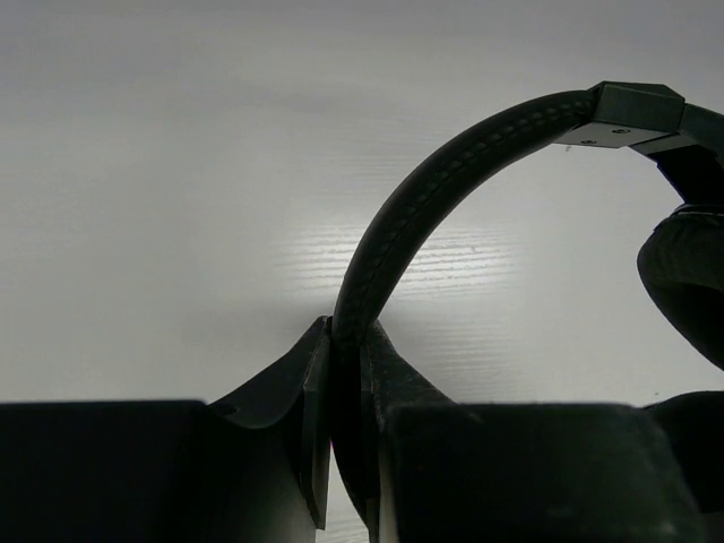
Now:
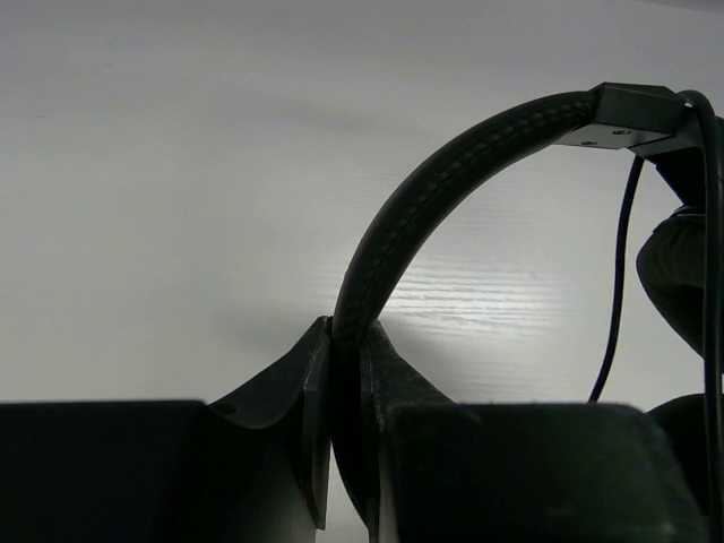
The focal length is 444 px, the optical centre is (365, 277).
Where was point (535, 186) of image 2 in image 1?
hidden
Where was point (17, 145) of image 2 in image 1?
out of view
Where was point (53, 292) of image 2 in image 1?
out of view
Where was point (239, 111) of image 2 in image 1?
[156, 92]
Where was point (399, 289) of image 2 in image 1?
hidden
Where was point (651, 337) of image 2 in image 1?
[599, 305]
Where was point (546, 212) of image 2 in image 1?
[494, 184]
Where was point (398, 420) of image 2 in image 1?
on the gripper
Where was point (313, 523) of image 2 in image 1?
on the gripper
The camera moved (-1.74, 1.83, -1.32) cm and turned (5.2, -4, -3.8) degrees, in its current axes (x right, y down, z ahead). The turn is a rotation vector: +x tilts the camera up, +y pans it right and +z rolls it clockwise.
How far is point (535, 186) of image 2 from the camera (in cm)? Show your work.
Match in image 1: hidden, so can't triangulate
Depth by eye: about 34.4 cm
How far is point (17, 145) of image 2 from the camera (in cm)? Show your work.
Match in image 1: out of view, so can't triangulate
Depth by eye: about 29.2 cm
